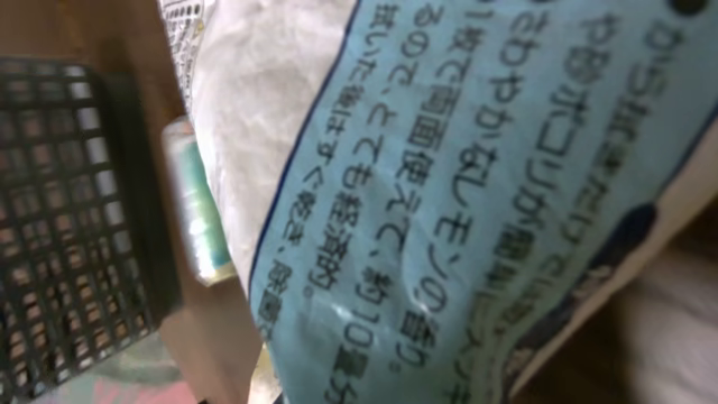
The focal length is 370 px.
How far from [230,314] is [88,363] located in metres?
0.218

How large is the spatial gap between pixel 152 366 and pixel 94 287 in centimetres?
61.2

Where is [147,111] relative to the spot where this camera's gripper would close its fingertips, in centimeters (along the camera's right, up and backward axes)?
(-22.3, 13.0, -29.2)

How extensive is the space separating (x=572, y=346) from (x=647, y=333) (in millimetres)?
19

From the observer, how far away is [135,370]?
0.865 metres

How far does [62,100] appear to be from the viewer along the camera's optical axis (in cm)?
35.1

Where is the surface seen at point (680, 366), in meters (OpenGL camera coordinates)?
(0.076, -0.039, -0.084)

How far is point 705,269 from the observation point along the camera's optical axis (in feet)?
0.252

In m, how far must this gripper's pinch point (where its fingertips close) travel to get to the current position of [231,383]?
0.381

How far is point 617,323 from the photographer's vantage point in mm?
92

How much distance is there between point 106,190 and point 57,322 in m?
0.150

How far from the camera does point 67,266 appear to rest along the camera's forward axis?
1.254 feet

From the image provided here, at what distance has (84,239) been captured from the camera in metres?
0.388

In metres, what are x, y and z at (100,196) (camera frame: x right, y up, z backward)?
(-0.276, 0.004, -0.390)

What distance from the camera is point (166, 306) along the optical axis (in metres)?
0.470

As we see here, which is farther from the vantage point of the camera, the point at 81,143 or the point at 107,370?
the point at 107,370

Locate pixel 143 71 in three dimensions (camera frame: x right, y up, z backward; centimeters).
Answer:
(-21.6, 13.1, -36.7)

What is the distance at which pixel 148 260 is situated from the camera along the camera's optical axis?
0.442 metres

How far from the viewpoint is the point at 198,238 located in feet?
0.579

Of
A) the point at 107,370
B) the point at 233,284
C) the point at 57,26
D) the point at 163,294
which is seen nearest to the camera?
the point at 233,284

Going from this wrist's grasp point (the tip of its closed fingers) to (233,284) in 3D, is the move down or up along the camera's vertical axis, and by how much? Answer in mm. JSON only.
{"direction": "down", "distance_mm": 38}

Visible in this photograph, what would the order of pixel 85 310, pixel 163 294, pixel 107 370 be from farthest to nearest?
pixel 107 370 → pixel 163 294 → pixel 85 310

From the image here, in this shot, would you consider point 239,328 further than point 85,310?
No

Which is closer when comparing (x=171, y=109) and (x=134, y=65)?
(x=171, y=109)

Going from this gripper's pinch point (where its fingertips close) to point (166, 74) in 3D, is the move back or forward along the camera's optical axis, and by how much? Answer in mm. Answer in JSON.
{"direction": "forward", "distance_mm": 221}

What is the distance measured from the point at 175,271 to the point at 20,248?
0.158 metres
